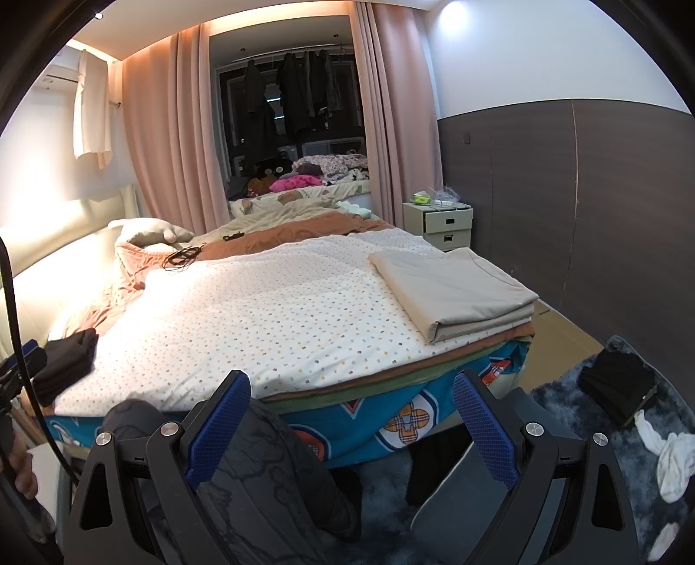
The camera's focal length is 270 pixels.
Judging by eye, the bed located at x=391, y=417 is 55.6 centimetres from the camera.
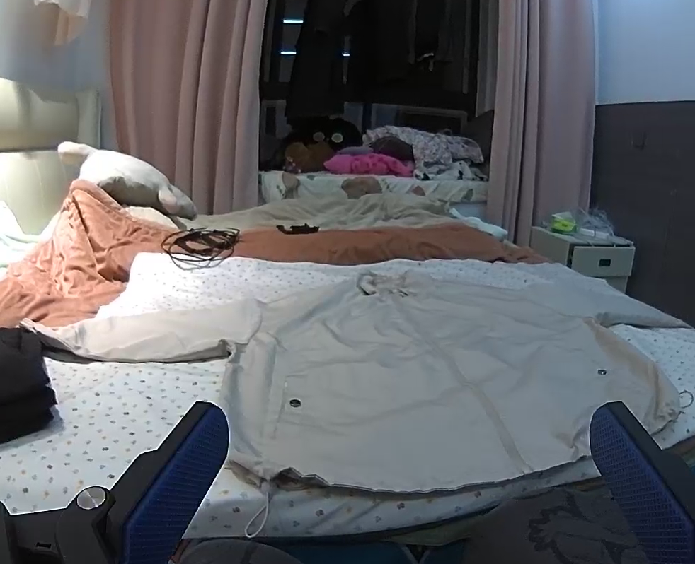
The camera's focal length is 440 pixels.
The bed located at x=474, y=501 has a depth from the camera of 40.0 centimetres.
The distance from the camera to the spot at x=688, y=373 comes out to 59.3 centimetres.
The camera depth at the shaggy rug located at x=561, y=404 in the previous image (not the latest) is 69.5 centimetres.
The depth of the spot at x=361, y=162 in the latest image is 222.4 centimetres.
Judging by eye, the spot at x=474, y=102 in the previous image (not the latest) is 140.2 centimetres from the camera.
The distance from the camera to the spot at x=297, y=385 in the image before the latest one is 47.8 centimetres.
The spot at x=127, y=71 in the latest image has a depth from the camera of 170.6 centimetres.
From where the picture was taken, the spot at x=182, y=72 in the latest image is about 176.3 centimetres away.
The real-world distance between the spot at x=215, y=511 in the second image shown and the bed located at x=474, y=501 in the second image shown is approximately 26.3 centimetres.
